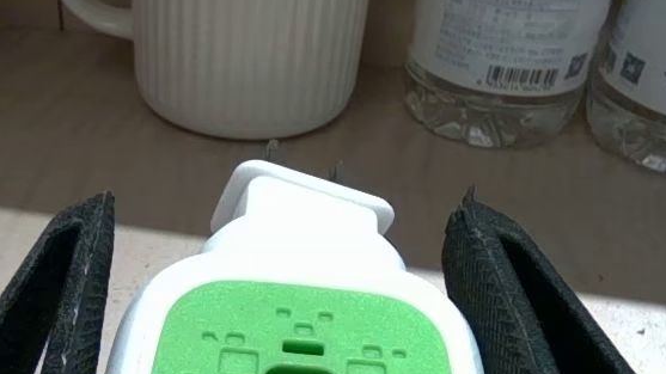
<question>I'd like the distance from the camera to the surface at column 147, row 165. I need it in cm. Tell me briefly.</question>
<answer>Close to 28.9 cm.</answer>
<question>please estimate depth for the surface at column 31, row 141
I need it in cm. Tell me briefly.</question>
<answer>It's 29.3 cm away.</answer>
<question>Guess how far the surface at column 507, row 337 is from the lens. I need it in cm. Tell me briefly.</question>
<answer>Roughly 9.6 cm.</answer>
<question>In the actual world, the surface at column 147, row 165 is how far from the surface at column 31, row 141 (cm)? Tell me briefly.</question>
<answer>Roughly 4.9 cm in a straight line.</answer>
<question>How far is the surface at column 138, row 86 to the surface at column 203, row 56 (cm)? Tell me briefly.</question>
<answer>Close to 4.4 cm.</answer>
